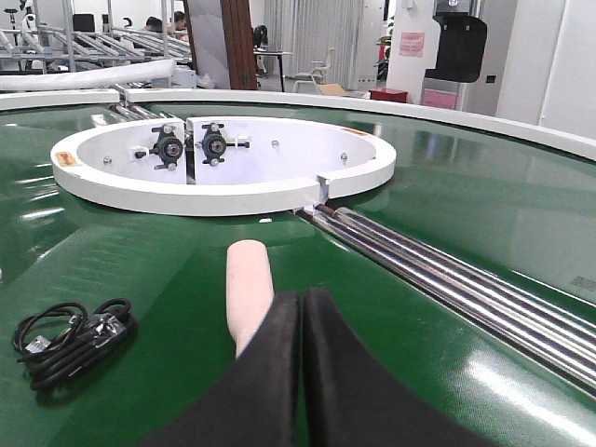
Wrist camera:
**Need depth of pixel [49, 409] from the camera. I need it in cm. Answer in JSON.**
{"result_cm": 31.2}

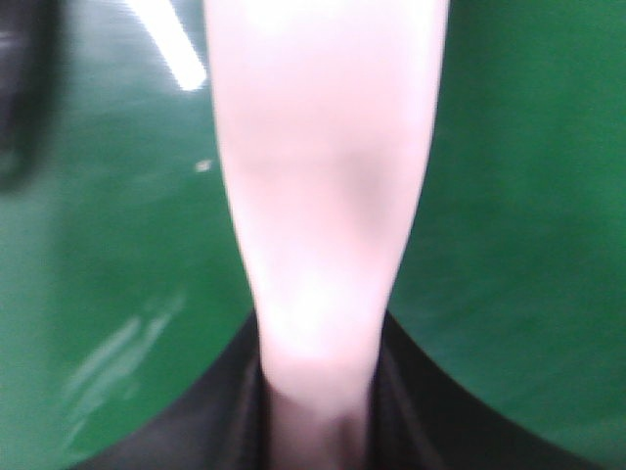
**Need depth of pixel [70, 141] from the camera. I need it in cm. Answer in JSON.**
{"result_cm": 17.9}

